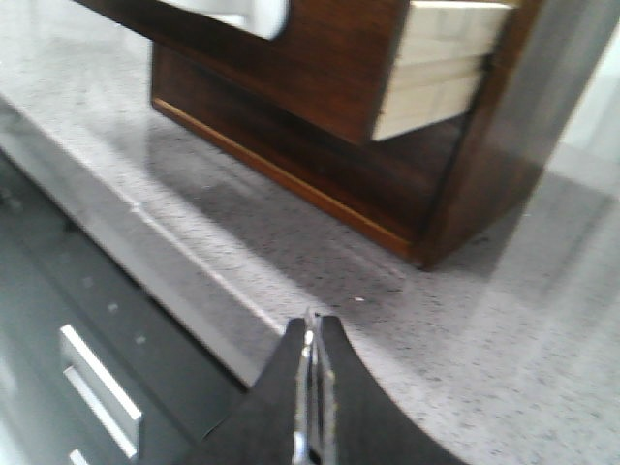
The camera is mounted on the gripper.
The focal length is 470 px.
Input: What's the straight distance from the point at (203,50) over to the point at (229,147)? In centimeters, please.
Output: About 17.4 cm.
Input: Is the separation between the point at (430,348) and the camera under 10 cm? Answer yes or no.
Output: No.
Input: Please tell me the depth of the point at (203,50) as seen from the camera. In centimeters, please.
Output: About 26.8 cm.
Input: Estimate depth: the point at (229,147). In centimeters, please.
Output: About 43.9 cm.
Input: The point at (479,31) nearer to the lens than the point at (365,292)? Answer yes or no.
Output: Yes.
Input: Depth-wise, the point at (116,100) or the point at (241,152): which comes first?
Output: The point at (241,152).
